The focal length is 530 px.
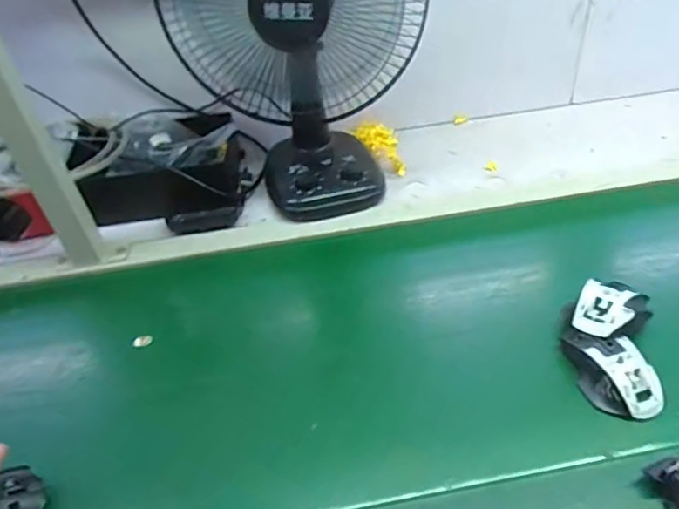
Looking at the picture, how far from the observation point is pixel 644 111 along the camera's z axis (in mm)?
949

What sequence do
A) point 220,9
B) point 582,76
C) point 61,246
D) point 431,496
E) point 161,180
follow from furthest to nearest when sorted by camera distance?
1. point 582,76
2. point 161,180
3. point 61,246
4. point 220,9
5. point 431,496

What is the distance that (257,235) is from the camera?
2.624ft

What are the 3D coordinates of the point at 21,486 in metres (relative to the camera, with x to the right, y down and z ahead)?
(-0.293, 0.214, 0.504)

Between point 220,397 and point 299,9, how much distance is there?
1.940 feet

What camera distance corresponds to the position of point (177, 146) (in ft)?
2.668

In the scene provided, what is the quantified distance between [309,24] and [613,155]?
1.808ft

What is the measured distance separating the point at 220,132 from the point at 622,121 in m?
0.699

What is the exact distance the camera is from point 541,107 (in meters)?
1.023

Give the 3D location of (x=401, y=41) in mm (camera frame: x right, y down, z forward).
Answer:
(81, -277, 692)

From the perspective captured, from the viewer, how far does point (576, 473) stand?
0.490m

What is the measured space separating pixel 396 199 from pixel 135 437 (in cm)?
52.7

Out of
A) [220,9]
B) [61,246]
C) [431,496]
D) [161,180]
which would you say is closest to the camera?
[431,496]

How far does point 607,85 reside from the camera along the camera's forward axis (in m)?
0.996

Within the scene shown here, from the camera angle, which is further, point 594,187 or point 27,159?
point 594,187

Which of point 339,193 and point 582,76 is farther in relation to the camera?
point 582,76

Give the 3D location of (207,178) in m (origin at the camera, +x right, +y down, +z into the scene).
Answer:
(-0.201, -0.117, 0.825)

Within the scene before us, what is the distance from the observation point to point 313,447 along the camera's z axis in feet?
2.985

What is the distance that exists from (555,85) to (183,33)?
68.6cm

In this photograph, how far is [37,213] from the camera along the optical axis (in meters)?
0.790

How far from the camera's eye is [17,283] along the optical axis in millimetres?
773

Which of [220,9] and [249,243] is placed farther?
[249,243]

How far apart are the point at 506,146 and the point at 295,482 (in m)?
0.667
